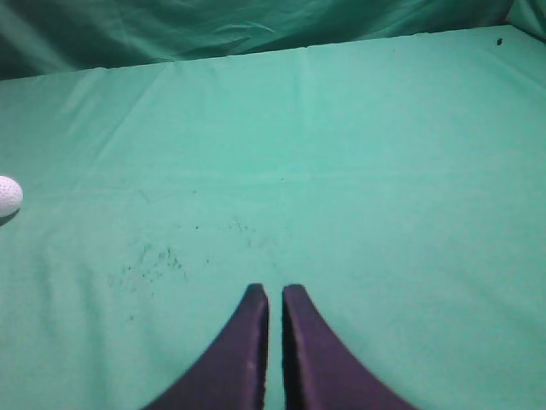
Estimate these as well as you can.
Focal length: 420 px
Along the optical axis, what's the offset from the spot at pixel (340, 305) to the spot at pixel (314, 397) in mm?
-215 mm
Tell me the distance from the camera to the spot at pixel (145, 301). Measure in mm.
310 mm
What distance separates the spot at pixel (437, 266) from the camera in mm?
294 mm
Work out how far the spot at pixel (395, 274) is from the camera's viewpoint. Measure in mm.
294 mm
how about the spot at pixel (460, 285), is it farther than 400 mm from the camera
No
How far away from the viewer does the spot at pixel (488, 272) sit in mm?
283 mm
